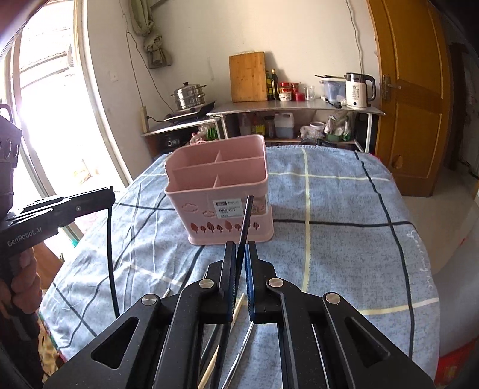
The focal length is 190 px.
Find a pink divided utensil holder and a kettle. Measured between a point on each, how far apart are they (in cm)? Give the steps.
Pink divided utensil holder: pixel (212, 177), depth ≈ 27.1 cm
Kettle: pixel (356, 89), depth ≈ 77.3 cm
Difference across the image ≈ 96.5 cm
Depth difference = 77.3 - 27.1 = 50.2 cm
Distance = sqrt(difference across the image^2 + depth difference^2) = sqrt(96.5^2 + 50.2^2) = 108.8 cm
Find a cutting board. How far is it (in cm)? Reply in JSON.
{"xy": [247, 68], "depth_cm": 120.0}
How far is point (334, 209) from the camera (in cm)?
30.2
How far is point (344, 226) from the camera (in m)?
0.267
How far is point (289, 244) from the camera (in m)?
0.267
